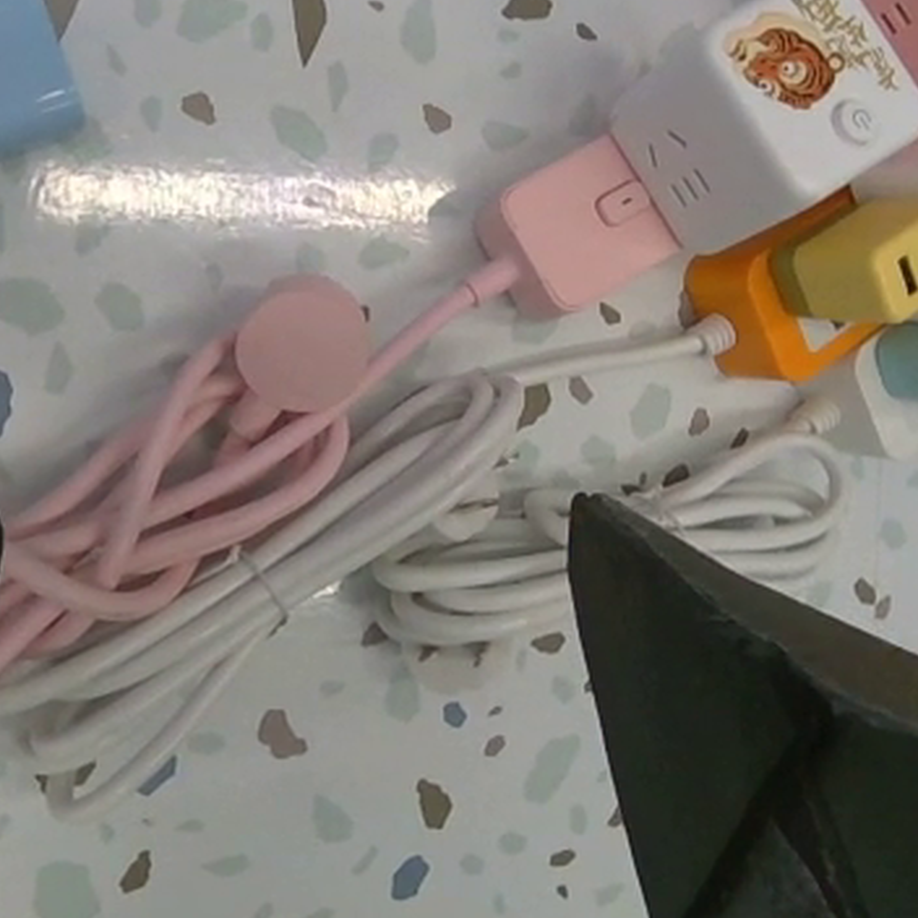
Considering the pink socket at 567,220 and the orange socket at 757,316, which is closer to the gripper's fingertip position? The pink socket.
In this shot, which object is farther from the gripper's fingertips, the white stickered cube at 768,103 or the yellow plug? The yellow plug.
